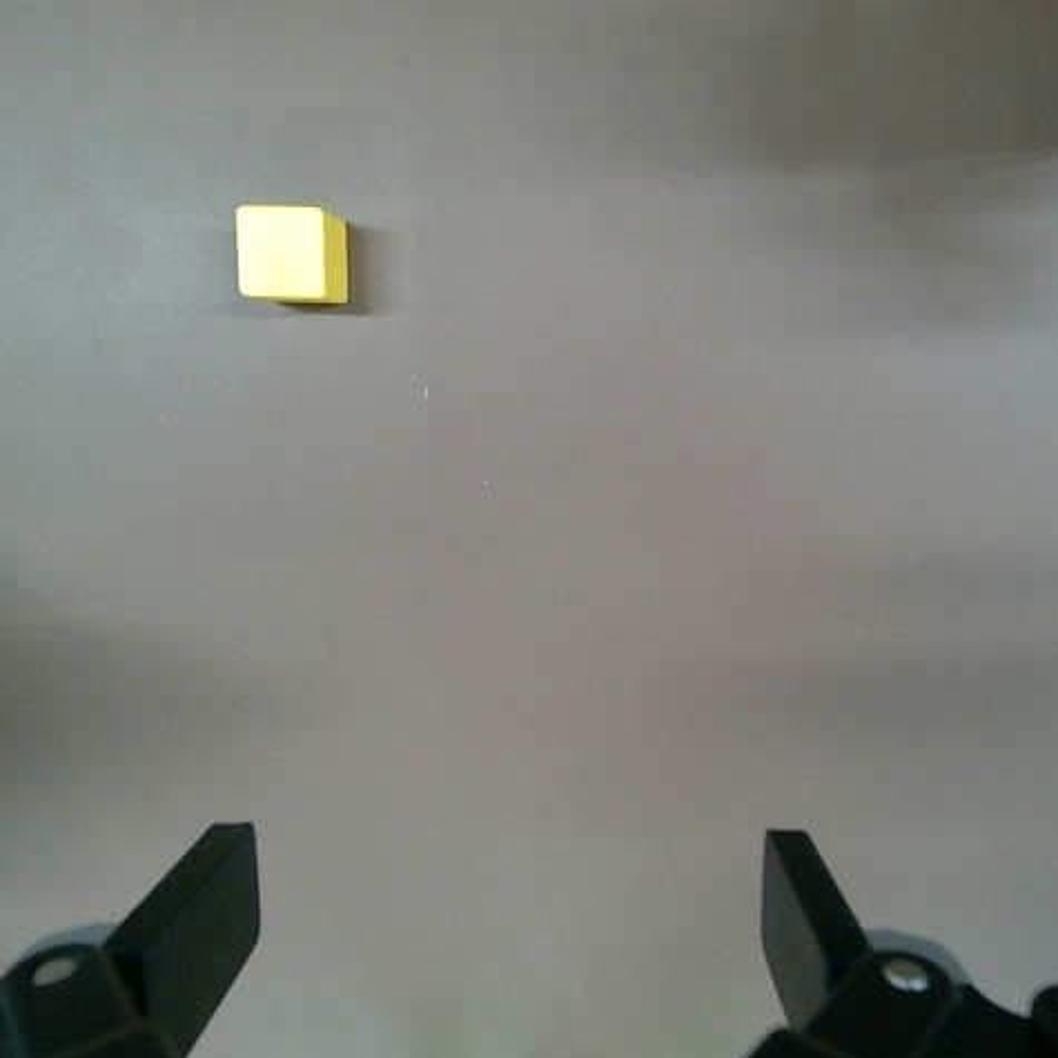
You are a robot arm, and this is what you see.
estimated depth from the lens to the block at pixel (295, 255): 48.6 cm.
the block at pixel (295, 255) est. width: 6.3 cm.
